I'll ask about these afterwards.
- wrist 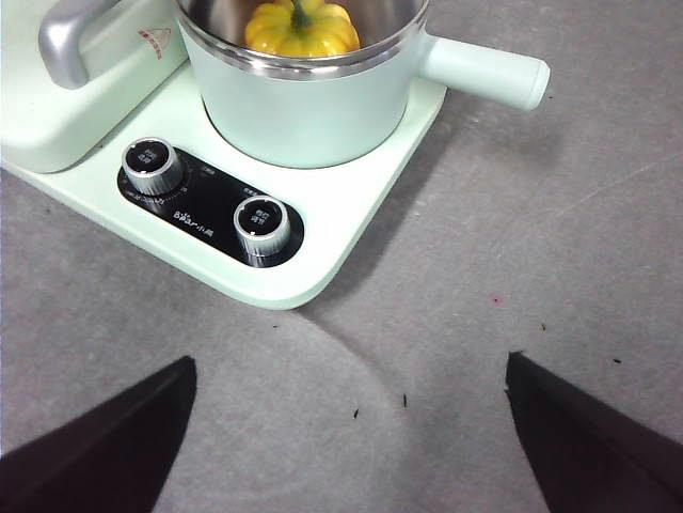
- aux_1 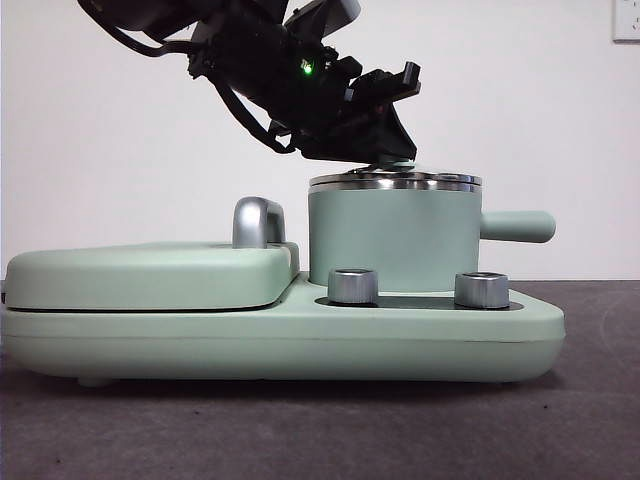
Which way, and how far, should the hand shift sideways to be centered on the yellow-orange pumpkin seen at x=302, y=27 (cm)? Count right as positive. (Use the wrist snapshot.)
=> -3.2
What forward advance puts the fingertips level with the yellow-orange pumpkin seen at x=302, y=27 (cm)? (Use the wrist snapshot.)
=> 25.2
